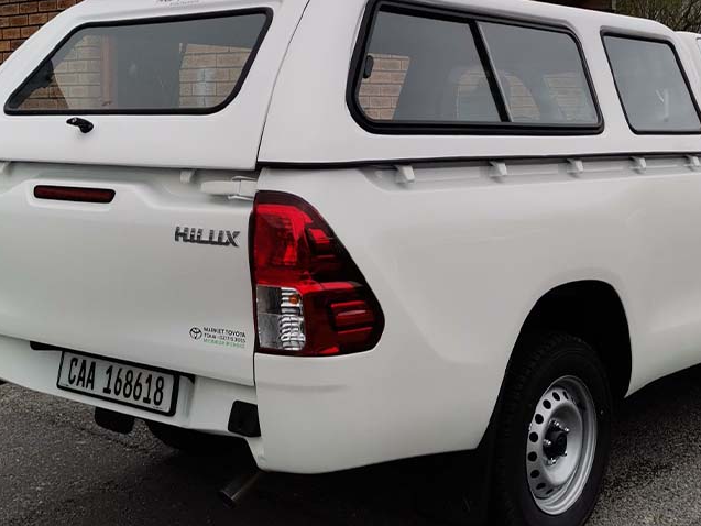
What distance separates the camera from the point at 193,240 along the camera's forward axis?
10.4 feet

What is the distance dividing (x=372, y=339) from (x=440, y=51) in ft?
3.54

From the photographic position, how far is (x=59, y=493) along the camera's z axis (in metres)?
4.56

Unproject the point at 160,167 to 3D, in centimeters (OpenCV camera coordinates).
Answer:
(-56, -28, 331)

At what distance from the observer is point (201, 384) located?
3.28m

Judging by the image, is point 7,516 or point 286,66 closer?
point 286,66

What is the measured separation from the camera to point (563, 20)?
4.11 m

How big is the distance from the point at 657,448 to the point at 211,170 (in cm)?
267

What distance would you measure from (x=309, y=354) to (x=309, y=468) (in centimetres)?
33

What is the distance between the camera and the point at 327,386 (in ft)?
9.94

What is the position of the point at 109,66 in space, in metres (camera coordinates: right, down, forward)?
(-0.83, -0.68, 3.88)

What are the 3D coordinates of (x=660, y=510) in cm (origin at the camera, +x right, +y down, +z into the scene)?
(118, 94, 416)

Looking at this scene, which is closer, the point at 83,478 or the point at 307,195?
the point at 307,195

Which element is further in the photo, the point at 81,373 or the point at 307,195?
the point at 81,373

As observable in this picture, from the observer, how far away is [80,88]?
3865 millimetres

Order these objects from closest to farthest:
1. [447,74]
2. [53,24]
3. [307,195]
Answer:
[307,195] < [447,74] < [53,24]

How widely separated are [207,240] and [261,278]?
215mm

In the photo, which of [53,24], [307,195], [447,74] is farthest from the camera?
[53,24]

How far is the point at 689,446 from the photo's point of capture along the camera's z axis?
16.1 ft

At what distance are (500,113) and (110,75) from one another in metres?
1.33

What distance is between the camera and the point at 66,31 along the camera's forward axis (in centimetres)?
414

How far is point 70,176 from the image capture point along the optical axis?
3595mm

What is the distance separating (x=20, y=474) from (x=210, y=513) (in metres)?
1.01
